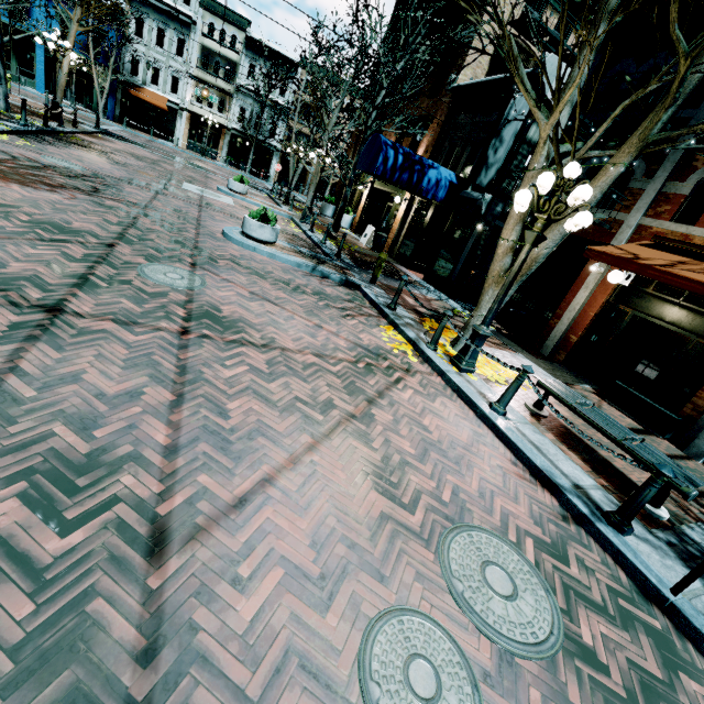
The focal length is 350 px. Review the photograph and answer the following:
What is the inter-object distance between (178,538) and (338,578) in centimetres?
108

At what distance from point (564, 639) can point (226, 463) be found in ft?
9.49

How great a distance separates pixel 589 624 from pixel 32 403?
4710 mm

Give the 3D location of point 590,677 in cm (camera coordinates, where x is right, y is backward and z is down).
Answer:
(164, -243, 224)

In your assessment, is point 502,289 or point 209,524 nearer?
point 209,524

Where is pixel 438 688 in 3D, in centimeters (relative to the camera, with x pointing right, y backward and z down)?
(50, -202, 193)

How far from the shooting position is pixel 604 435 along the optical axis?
5.17 meters

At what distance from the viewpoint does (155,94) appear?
32.1m

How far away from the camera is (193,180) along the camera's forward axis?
56.5 ft

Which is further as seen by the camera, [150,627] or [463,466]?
[463,466]

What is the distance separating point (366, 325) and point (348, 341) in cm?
131

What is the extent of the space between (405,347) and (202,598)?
5590mm

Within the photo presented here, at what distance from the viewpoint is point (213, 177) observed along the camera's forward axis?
2211 cm

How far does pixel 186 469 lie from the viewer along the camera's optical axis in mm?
2707

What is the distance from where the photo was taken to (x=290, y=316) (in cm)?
628

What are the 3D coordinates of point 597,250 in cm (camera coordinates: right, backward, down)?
(563, -806, -233)

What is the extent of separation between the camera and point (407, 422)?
451 cm

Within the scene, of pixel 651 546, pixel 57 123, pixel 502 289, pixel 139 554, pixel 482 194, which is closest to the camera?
pixel 139 554

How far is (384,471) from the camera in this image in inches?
139

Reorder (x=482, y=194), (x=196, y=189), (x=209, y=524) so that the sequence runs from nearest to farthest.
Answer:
(x=209, y=524) → (x=482, y=194) → (x=196, y=189)

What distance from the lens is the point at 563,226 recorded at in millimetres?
5914

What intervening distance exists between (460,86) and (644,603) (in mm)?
16911

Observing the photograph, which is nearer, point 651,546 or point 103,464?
point 103,464
